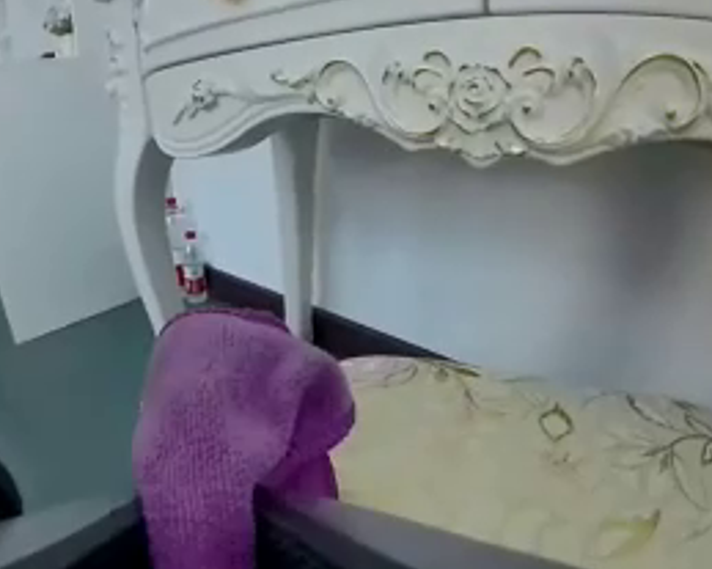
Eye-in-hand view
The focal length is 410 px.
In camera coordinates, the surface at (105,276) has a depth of 1084 millimetres.
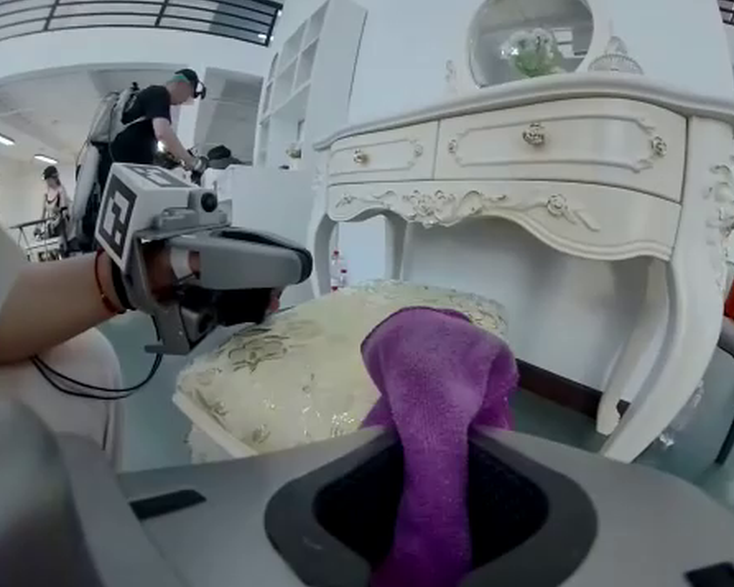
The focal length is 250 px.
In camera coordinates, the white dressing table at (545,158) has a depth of 256 millimetres.
